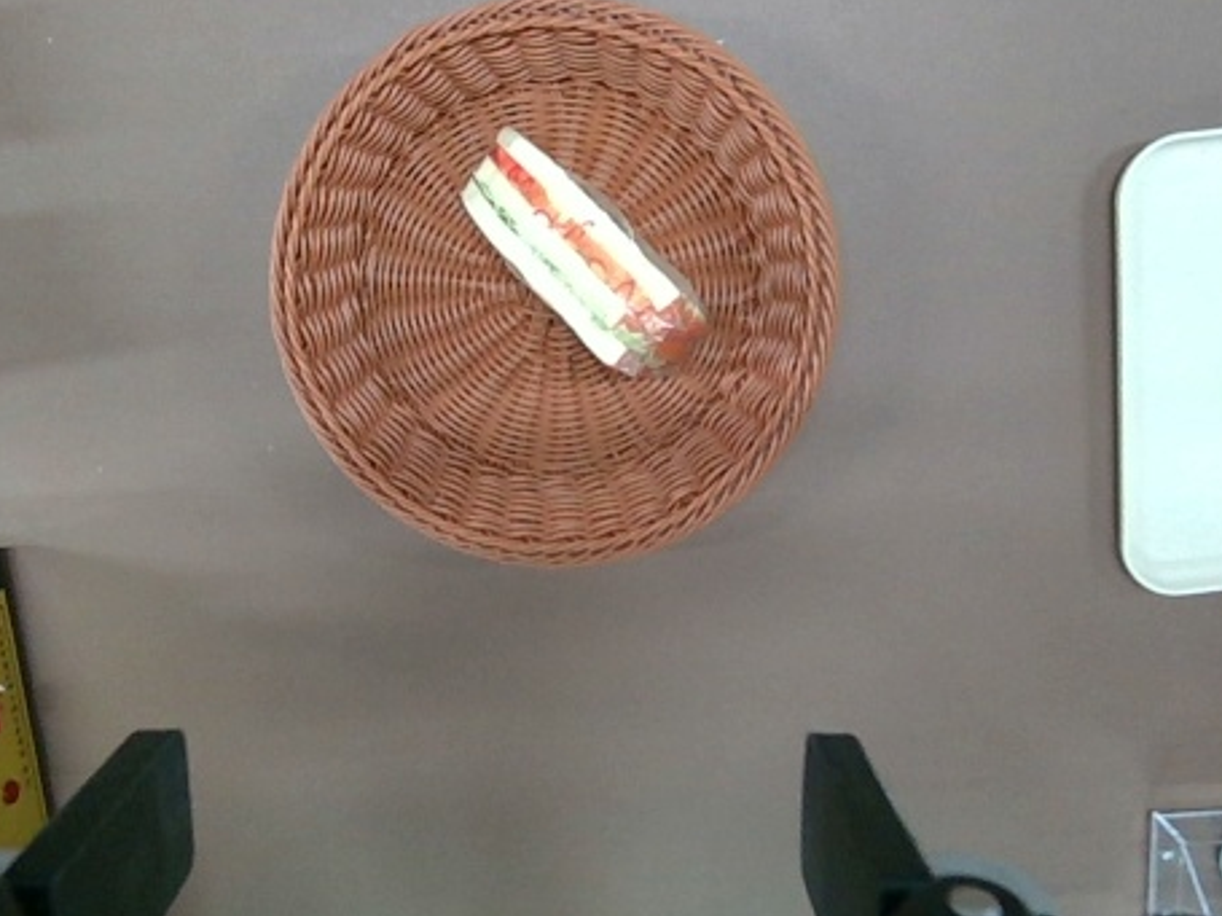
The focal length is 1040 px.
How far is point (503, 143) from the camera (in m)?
0.533
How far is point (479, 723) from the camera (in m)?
0.645
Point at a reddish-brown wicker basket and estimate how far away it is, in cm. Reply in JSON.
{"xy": [447, 388], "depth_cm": 59.1}
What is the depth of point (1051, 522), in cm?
61.2
